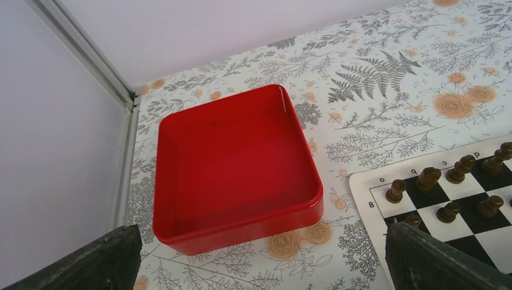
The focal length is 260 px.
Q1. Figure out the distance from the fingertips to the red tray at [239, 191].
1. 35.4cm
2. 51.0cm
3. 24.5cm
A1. 3.

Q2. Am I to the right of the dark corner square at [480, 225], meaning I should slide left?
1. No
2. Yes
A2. 1.

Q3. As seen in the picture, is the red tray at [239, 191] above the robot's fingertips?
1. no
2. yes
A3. 2.

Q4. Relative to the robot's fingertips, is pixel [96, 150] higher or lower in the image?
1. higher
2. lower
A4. 1.

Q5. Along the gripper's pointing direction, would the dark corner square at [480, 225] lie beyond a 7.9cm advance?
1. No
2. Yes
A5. 2.

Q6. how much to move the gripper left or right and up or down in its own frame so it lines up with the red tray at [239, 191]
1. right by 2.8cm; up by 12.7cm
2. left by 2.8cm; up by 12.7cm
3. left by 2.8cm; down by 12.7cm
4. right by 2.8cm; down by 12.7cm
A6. 3.

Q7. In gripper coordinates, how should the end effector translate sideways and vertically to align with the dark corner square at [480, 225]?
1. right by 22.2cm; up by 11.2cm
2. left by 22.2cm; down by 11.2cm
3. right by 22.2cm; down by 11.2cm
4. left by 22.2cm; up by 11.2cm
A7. 3.

